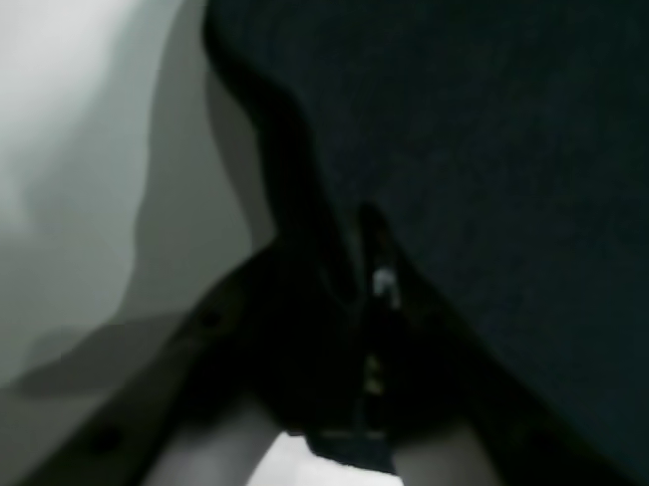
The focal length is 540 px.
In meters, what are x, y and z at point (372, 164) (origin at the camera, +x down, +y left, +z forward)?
(-0.019, -0.012, 0.131)

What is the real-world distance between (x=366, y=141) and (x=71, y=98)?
68 millimetres

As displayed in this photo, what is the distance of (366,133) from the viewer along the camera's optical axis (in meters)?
0.13

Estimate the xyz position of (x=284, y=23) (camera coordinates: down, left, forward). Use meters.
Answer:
(-0.050, 0.009, 0.123)

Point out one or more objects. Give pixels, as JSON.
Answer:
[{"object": "dark fabric", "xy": [625, 176]}]

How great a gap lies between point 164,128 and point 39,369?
0.06 meters

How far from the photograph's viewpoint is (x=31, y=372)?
12.2cm

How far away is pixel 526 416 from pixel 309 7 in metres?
0.10

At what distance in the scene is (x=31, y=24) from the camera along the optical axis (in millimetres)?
119

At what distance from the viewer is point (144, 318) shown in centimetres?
12.8

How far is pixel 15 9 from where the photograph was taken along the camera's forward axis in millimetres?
118

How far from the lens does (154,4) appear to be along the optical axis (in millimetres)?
125

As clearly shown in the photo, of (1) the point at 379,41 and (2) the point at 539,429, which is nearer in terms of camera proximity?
(2) the point at 539,429

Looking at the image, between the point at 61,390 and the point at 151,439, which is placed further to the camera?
the point at 61,390

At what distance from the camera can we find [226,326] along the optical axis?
0.09 meters

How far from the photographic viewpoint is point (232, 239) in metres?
0.13

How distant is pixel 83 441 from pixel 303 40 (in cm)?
9.6
